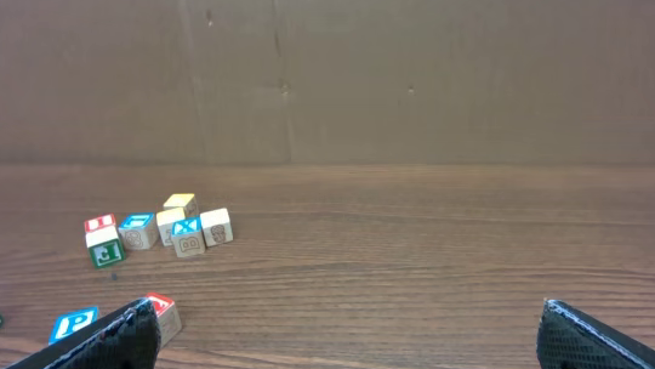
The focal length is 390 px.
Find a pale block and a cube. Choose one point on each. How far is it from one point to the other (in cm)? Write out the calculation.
Pale block: at (172, 215), depth ≈ 45.6 cm
Cube: at (137, 228), depth ≈ 43.7 cm
Gap in the image plane ≈ 3.4 cm
Depth gap = 45.6 - 43.7 = 1.9 cm
Total distance = √(gap in the image plane² + depth gap²) = √(3.4² + 1.9²) = 3.9 cm
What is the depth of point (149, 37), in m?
0.592
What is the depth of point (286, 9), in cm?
54.7
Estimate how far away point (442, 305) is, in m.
0.348
